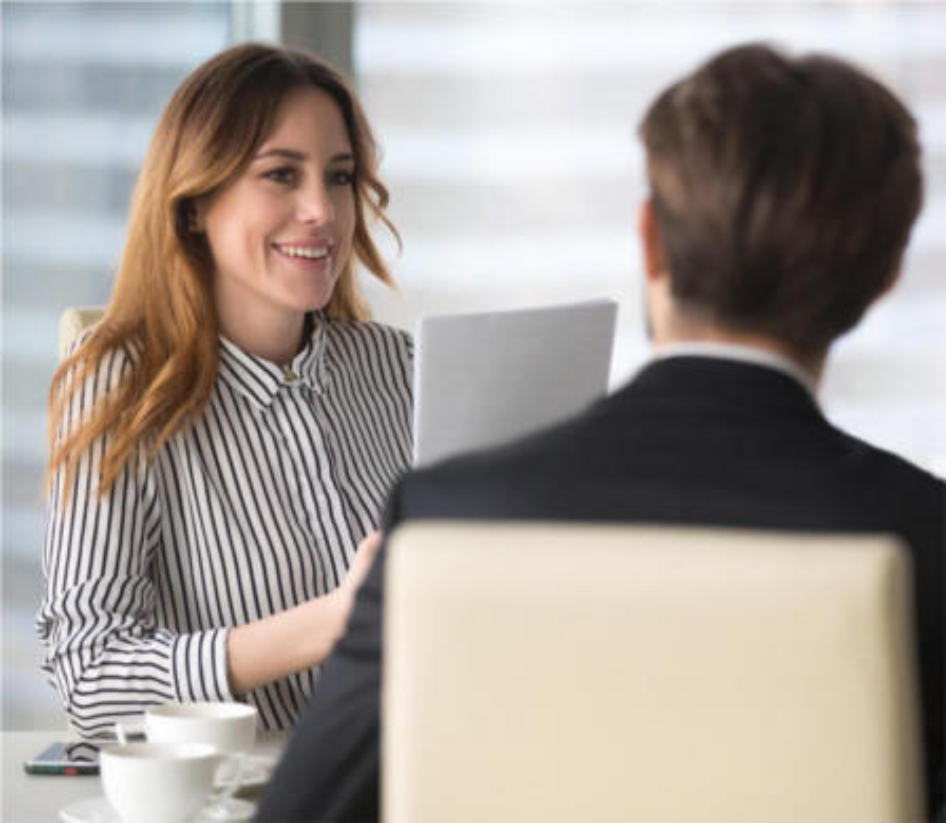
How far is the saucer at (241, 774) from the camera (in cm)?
328.4
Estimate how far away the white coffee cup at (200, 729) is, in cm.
326.4
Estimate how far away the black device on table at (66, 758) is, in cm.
343.8
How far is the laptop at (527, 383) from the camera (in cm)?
351.2
